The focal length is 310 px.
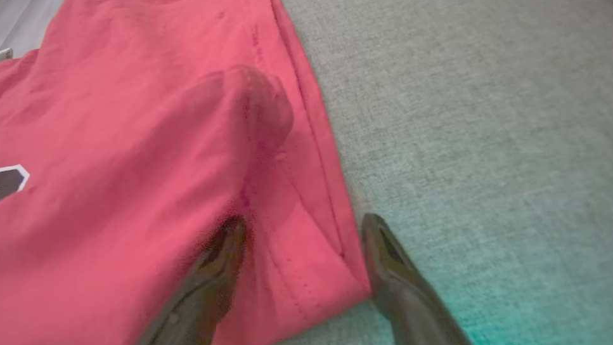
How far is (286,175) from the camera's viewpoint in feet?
0.349

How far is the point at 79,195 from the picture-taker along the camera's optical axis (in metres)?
0.096

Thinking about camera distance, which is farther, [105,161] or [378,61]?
[378,61]

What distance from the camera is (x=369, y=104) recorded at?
123mm

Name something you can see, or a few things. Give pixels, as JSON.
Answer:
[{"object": "garment", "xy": [113, 136]}]

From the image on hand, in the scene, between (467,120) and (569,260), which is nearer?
(569,260)

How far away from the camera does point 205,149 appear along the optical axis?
0.091 meters

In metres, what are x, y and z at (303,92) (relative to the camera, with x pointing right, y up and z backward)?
(-0.001, 0.032, -0.130)

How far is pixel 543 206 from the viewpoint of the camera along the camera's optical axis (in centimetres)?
9.0

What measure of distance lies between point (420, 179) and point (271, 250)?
0.053 metres

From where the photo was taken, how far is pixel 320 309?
0.268 ft

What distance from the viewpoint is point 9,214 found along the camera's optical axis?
10.4 centimetres

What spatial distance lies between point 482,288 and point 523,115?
0.061 m

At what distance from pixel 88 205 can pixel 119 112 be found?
2.44 inches

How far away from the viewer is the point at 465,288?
0.273 feet

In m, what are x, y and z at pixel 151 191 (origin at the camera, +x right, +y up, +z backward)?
(-0.048, -0.006, -0.096)

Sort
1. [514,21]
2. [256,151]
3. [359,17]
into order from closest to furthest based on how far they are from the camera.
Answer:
[256,151] → [514,21] → [359,17]

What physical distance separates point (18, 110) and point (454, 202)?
234 millimetres
